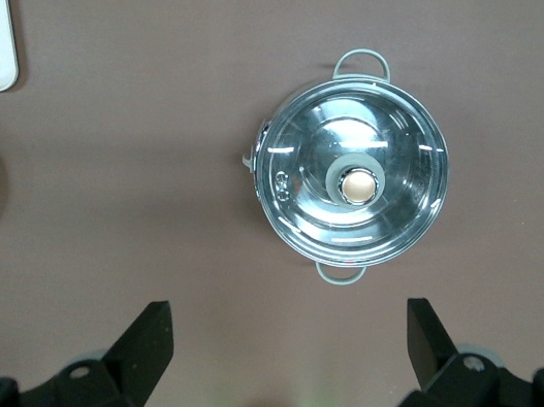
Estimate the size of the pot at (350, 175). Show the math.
Actual size ≈ 24.0 cm
Opposite edges: (276, 232), (425, 110)
Apparent size = √((425 - 276)² + (232 - 110)²) = 193 px
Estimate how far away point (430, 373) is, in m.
0.12
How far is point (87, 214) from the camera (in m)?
0.63
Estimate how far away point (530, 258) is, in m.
0.67
